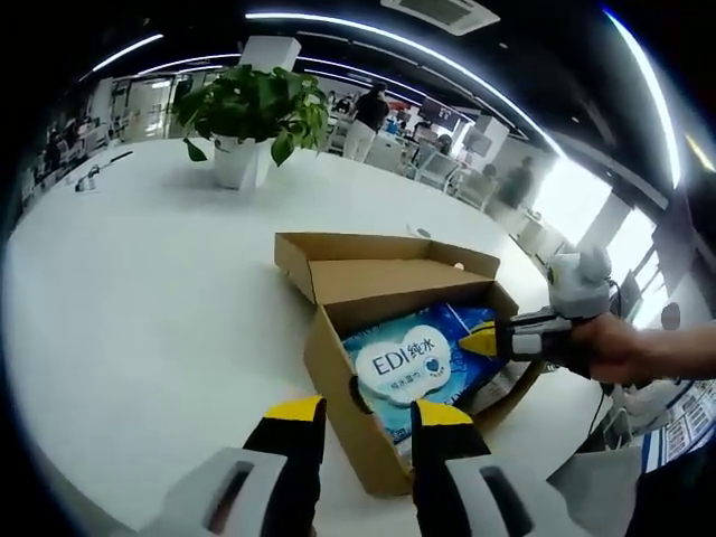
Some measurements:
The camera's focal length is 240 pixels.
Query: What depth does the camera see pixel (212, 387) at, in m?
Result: Depth: 0.176 m.
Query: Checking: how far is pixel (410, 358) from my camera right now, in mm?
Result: Depth: 233 mm.
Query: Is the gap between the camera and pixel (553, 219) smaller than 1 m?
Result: Nope
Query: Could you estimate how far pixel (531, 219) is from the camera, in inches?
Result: 135.4 in or so.
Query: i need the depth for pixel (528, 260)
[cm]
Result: Approximately 89.9 cm.
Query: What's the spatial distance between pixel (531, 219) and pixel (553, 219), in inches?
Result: Around 25.7 in.
